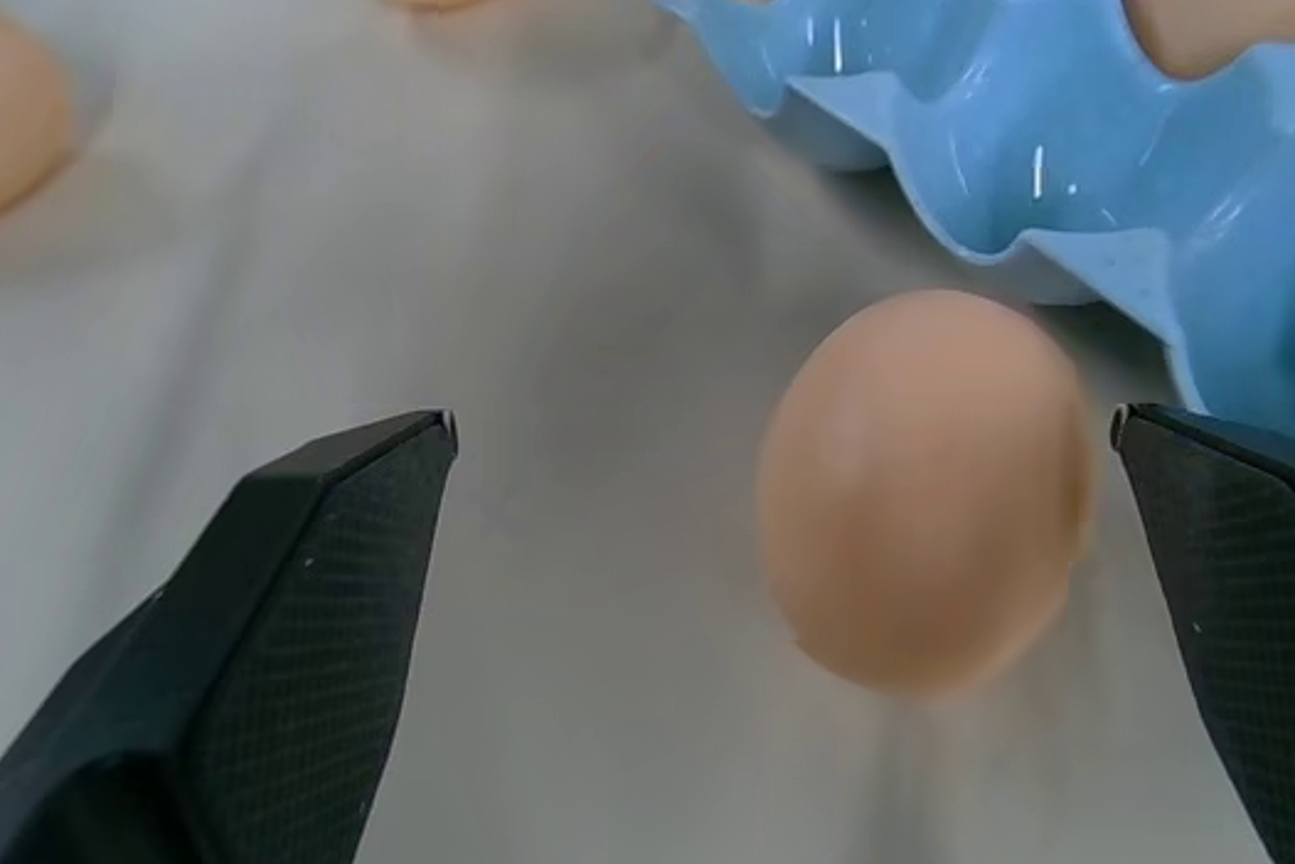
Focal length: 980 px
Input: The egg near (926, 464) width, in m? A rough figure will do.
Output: 0.04m
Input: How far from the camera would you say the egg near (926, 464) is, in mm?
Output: 100mm
